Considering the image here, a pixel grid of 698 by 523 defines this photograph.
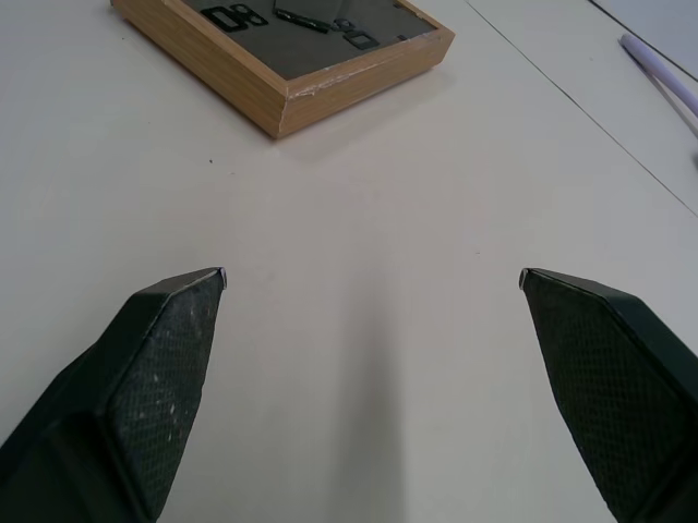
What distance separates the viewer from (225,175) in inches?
6.51

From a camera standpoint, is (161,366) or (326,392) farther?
(326,392)

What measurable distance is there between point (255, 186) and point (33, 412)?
122 millimetres

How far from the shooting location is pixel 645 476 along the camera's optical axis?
0.201ft

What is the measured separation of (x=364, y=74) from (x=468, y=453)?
0.549ft

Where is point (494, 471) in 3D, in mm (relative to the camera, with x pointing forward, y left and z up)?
(130, -46, -64)

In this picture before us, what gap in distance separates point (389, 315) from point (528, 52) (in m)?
0.295

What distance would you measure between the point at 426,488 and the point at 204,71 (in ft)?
0.593

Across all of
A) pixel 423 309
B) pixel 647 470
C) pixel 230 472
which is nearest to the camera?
pixel 647 470

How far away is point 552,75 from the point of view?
1.079 feet

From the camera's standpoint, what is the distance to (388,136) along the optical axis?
21.7cm

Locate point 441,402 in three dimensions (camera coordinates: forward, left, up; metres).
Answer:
(0.139, -0.032, -0.046)

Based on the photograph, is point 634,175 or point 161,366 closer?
point 161,366

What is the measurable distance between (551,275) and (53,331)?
123 mm

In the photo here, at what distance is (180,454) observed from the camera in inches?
2.92

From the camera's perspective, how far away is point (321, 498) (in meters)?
0.112

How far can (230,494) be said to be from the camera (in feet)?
0.339

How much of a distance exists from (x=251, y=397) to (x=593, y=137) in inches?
11.17

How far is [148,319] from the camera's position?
0.066m

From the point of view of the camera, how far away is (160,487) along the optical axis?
6.7cm

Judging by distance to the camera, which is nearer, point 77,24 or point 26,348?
point 26,348

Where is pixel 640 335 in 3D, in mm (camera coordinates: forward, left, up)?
(64, -44, -11)

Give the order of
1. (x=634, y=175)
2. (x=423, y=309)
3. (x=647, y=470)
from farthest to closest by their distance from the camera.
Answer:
(x=634, y=175), (x=423, y=309), (x=647, y=470)
